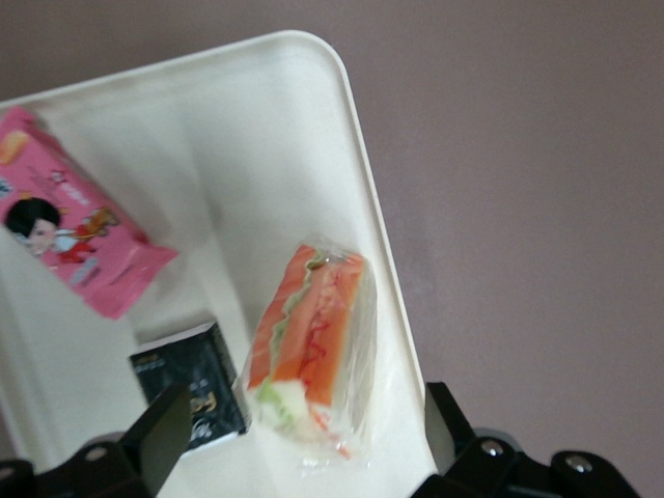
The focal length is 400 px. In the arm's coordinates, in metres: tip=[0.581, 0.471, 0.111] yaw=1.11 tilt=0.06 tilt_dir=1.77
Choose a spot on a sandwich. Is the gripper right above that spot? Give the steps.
Sandwich: pixel (310, 348)
Spot straight below the gripper: (311, 379)
Error right in the image ≈ 0.000 m
Error up in the image ≈ 0.008 m
Image right, in the arm's axes = (cos(yaw), sin(yaw)) = (cos(1.11), sin(1.11)) = (0.445, 0.896)
Image up, in the arm's axes = (-sin(yaw), cos(yaw)) = (-0.896, 0.445)
Move = error right × image right + error up × image up = 0.000 × (0.445, 0.896) + 0.008 × (-0.896, 0.445) = (-0.007, 0.004) m
Goal = tip + move = (0.581, 0.471) + (-0.007, 0.004) = (0.574, 0.475) m
Distance to move = √((-0.007)² + 0.004²) = 0.008 m
Lined up (within 0.02 m)? 0.008 < 0.02, so yes
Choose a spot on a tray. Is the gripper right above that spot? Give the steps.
Tray: pixel (353, 135)
Spot straight below the gripper: (311, 379)
Error right in the image ≈ 0.028 m
Error up in the image ≈ 0.117 m
Image right, in the arm's axes = (cos(yaw), sin(yaw)) = (cos(1.11), sin(1.11)) = (0.445, 0.896)
Image up, in the arm's axes = (-sin(yaw), cos(yaw)) = (-0.896, 0.445)
Move = error right × image right + error up × image up = 0.028 × (0.445, 0.896) + 0.117 × (-0.896, 0.445) = (-0.092, 0.077) m
Goal = tip + move = (0.581, 0.471) + (-0.092, 0.077) = (0.489, 0.548) m
Distance to move = √((-0.092)² + 0.077²) = 0.120 m
Lined up (within 0.02 m)? 0.120 ≥ 0.02, so no
